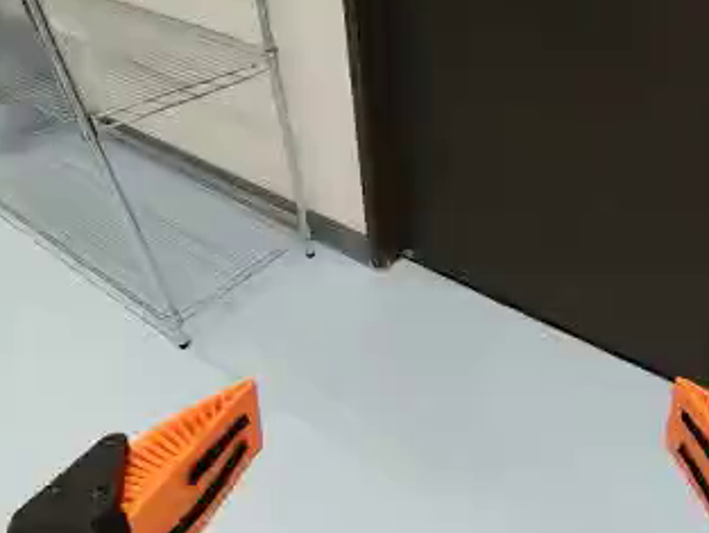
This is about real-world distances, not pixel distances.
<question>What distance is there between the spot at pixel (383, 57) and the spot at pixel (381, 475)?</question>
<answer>Somewhere around 0.83 m.</answer>
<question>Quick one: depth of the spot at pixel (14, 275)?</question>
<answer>Close to 1.60 m.</answer>
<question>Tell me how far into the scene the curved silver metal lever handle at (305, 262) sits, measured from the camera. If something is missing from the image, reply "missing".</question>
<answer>missing</answer>
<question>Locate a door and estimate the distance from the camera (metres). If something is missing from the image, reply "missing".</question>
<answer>(660, 1), 0.72 m</answer>
